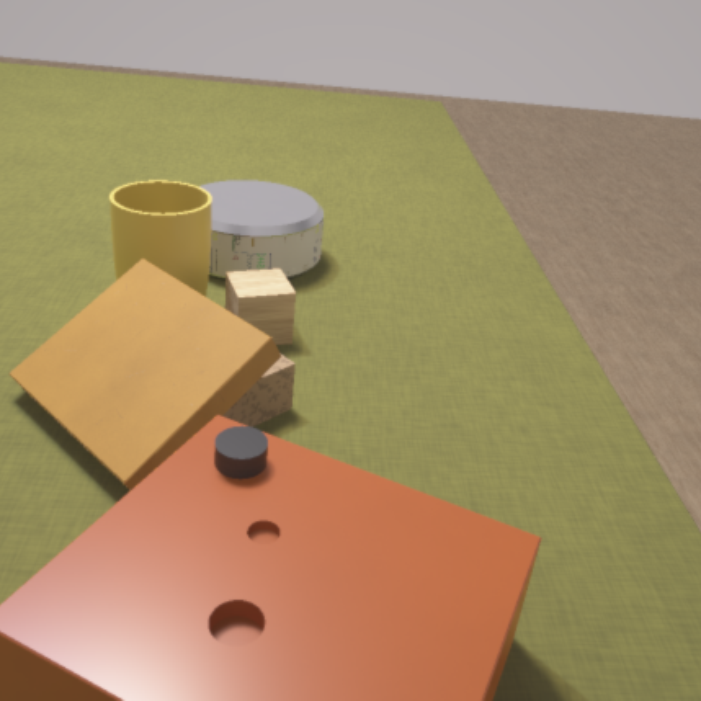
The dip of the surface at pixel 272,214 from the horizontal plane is 0 degrees.
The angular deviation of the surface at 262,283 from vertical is 90 degrees.
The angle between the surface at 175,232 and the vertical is 0 degrees.
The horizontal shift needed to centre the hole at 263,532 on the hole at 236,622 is 30 millimeters.
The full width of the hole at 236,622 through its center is 13 millimeters.
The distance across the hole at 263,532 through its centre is 9 millimeters.
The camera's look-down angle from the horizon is 30 degrees.
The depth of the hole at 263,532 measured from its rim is 3 millimeters.
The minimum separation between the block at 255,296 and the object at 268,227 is 35 millimeters.
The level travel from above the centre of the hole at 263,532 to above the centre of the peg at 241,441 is 30 millimeters.
